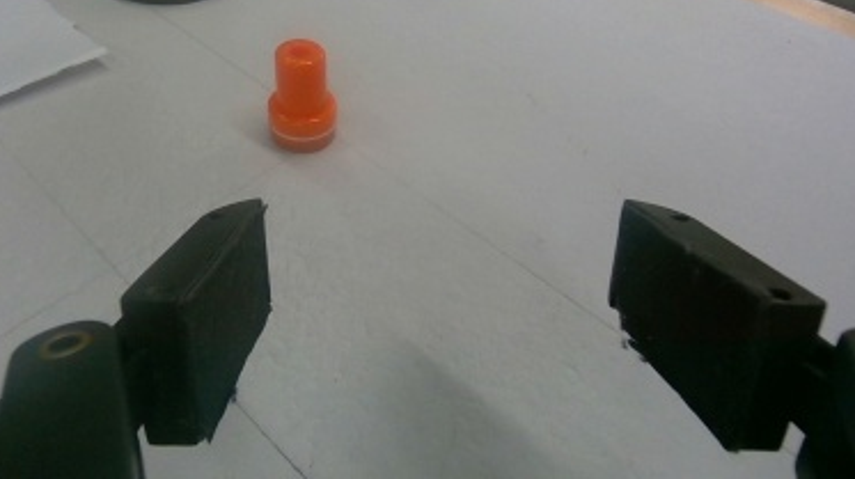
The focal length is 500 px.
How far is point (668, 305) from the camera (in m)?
0.081
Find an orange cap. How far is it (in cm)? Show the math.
Pixel: (301, 101)
Endpoints: (302, 40), (302, 150)
Span in the image = 150 - 40 = 110 px
Physical span ≈ 3.9 cm
Distance from the camera = focal length · physical span / span in the image = 500 · 3.9 / 110 = 17.7 cm
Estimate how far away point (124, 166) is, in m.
0.180
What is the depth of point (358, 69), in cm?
23.3
